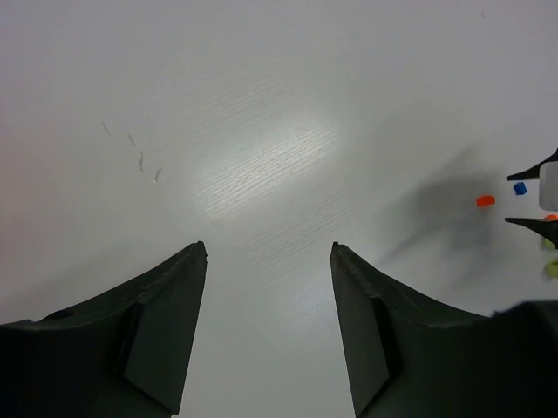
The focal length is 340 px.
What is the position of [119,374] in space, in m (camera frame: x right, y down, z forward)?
(-0.035, 0.036, 0.073)

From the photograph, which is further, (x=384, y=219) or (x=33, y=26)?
(x=384, y=219)

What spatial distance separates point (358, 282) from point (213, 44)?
0.299 metres

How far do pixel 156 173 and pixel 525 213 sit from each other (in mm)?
487

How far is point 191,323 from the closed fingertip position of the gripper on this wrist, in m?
0.042

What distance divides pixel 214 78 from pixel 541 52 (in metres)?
0.483

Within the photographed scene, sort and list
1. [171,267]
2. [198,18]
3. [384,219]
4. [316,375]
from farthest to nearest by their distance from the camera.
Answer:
[384,219] > [316,375] > [198,18] > [171,267]

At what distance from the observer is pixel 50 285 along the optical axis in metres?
0.273

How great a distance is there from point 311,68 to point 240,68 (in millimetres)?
78

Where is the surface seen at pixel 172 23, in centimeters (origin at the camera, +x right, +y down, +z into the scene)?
(-10.1, -17.0, 30.9)

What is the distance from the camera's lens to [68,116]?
27.9cm

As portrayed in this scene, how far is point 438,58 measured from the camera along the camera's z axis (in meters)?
0.421

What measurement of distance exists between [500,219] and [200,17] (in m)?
0.441

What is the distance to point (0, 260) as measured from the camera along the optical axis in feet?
0.859

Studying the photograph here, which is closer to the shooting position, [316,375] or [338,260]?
[338,260]

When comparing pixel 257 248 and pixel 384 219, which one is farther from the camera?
pixel 384 219

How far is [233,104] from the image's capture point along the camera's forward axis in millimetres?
329

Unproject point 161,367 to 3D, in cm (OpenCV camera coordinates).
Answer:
(-3.5, 4.6, 9.8)

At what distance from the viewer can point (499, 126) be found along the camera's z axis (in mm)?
459

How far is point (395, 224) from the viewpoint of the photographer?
395 mm

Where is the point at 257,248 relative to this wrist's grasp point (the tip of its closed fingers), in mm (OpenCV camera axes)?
(-17, 20, 186)

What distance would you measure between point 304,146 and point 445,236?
21.6cm

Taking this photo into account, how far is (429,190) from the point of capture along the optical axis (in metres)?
0.414

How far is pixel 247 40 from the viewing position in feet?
1.097

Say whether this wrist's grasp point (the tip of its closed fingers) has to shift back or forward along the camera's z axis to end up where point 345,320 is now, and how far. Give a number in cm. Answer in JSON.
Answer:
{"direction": "back", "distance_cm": 3.0}

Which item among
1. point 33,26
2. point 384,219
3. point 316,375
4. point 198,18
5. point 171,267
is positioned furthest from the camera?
point 384,219

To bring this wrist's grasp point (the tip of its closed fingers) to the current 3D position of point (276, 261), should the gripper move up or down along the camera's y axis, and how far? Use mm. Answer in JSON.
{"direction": "down", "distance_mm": 34}
